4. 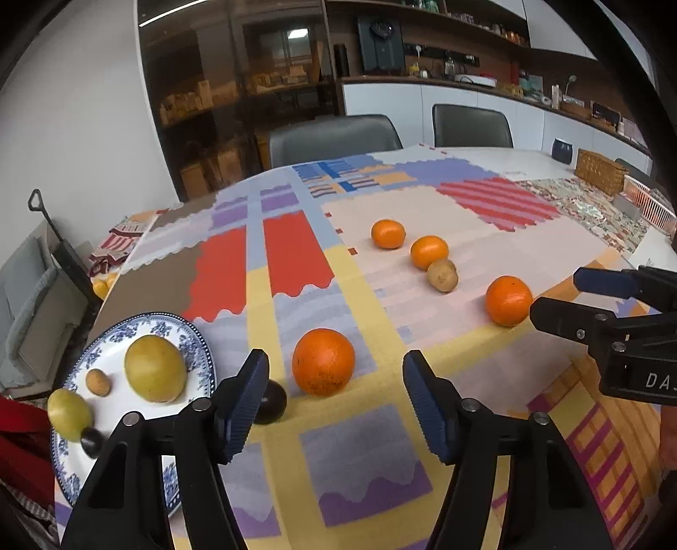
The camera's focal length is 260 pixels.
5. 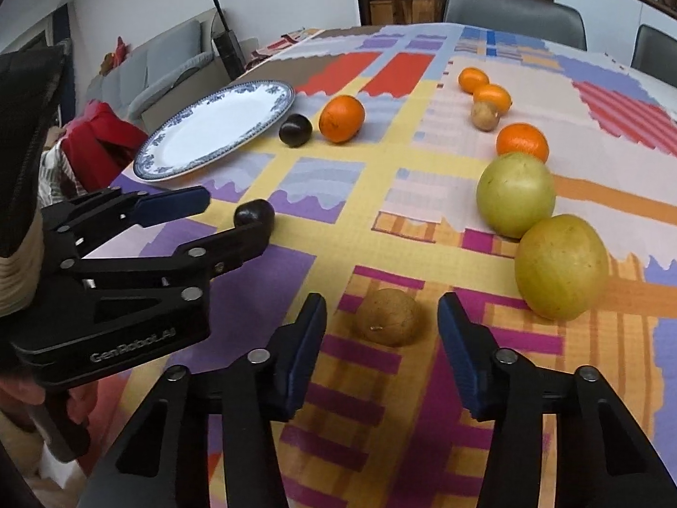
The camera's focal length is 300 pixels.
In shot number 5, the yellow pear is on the right.
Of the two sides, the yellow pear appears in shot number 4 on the left.
